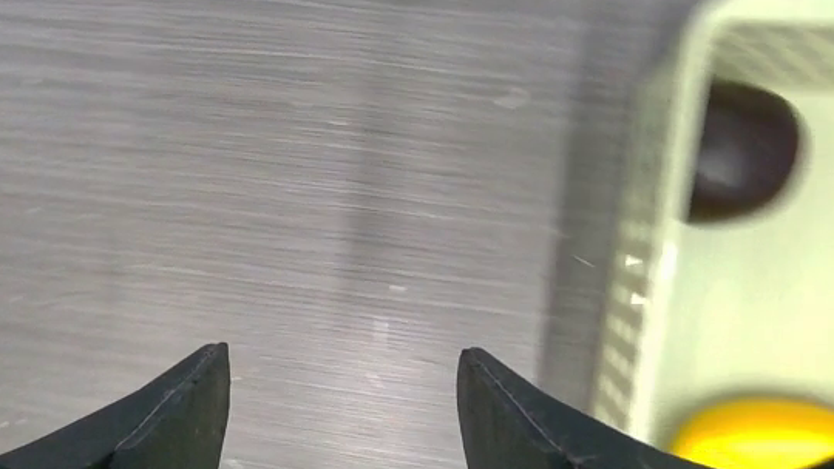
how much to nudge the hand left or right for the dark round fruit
16.2 cm right.
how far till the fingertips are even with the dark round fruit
Approximately 11.7 cm.
